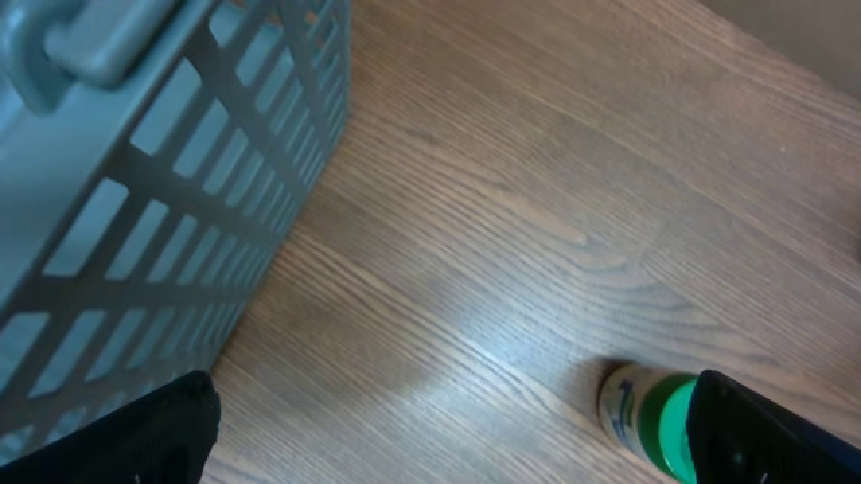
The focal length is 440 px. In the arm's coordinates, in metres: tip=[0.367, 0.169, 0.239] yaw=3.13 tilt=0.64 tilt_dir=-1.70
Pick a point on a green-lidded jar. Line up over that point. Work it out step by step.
Green-lidded jar: at (651, 420)
Spot straight below the gripper: (403, 344)
Error right in the picture ≈ 0.148 m
Error up in the picture ≈ -0.040 m
Picture right, in the arm's axes = (cos(yaw), sin(yaw)) = (cos(3.13), sin(3.13)) = (-1.000, 0.012)
Picture up, in the arm's axes = (-sin(yaw), cos(yaw)) = (-0.012, -1.000)
Move = error right · picture right + error up · picture up = 0.148 · (-1.000, 0.012) + (-0.040) · (-0.012, -1.000) = (-0.148, 0.042) m
Target = tip + move = (0.367, 0.169) + (-0.148, 0.042) = (0.219, 0.211) m
Length of the move = √((-0.148)² + 0.042²) = 0.154 m
Already lined up (within 0.02 m)? 0.154 ≥ 0.02, so no
